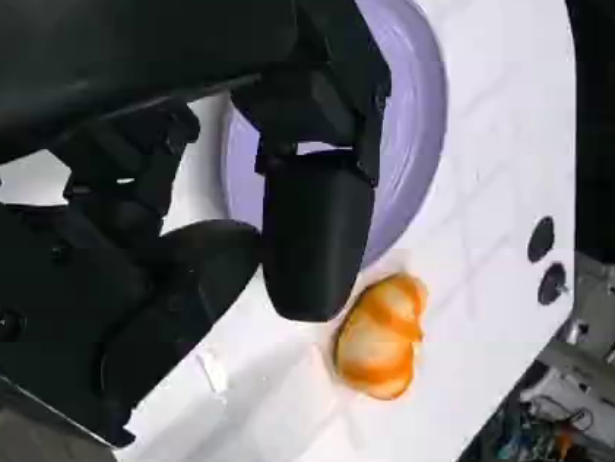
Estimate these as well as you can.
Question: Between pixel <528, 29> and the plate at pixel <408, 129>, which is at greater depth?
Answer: Pixel <528, 29>.

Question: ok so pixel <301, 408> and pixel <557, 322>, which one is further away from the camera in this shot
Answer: Pixel <557, 322>.

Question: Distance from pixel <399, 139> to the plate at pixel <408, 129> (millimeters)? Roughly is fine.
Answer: 10 millimeters.

